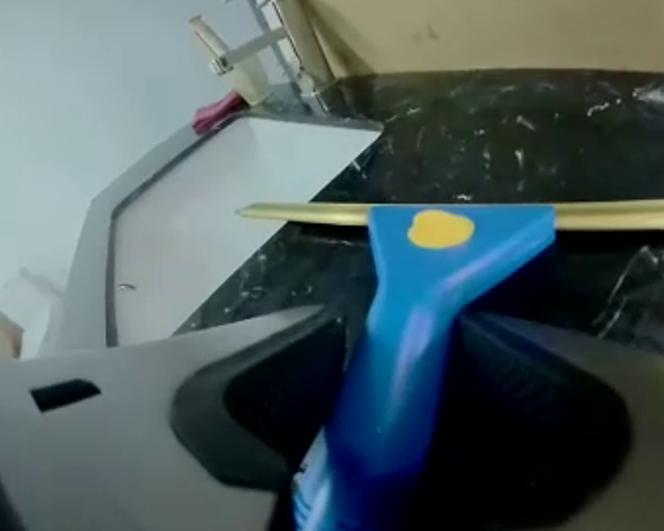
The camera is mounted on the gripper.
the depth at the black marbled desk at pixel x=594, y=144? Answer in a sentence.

The range from the camera to the black marbled desk at pixel x=594, y=144 is 11.4 centimeters.

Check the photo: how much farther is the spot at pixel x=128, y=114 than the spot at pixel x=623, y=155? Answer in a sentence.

Depth-wise, the spot at pixel x=128, y=114 exceeds the spot at pixel x=623, y=155 by 146.9 centimeters.

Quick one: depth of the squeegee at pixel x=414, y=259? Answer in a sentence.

The camera depth at the squeegee at pixel x=414, y=259 is 11.0 centimeters.

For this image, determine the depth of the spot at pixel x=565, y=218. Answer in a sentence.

The camera's distance to the spot at pixel x=565, y=218 comes out to 10.5 centimeters.

